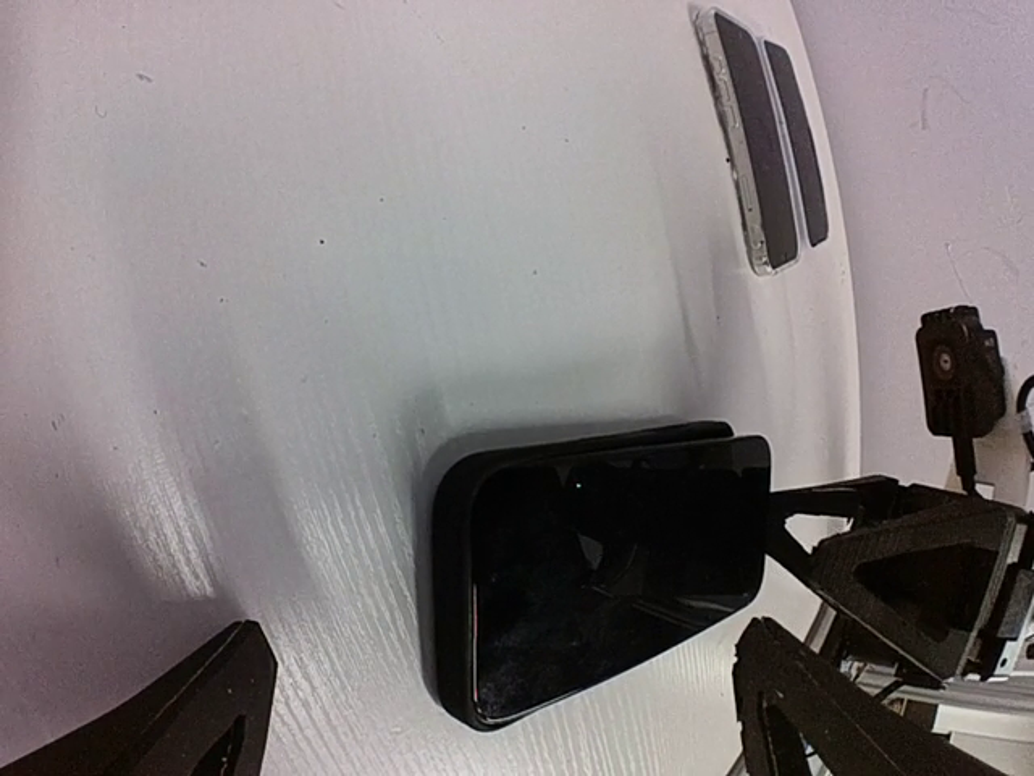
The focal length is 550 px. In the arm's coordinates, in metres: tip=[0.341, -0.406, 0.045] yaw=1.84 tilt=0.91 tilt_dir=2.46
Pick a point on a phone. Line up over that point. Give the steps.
Phone: at (590, 553)
Where the gripper would land: (388, 611)
Error right in the picture ≈ 0.052 m
Error up in the picture ≈ 0.007 m
Picture right, in the arm's axes = (cos(yaw), sin(yaw)) = (cos(1.84), sin(1.84)) = (-0.266, 0.964)
Picture up, in the arm's axes = (-sin(yaw), cos(yaw)) = (-0.964, -0.266)
Move = error right × picture right + error up × picture up = 0.052 × (-0.266, 0.964) + 0.007 × (-0.964, -0.266) = (-0.021, 0.048) m
Goal = tip + move = (0.341, -0.406) + (-0.021, 0.048) = (0.320, -0.358) m
Distance to move = √((-0.021)² + 0.048²) = 0.052 m
Lined up to begin with (within 0.02 m)? 0.052 ≥ 0.02, so no
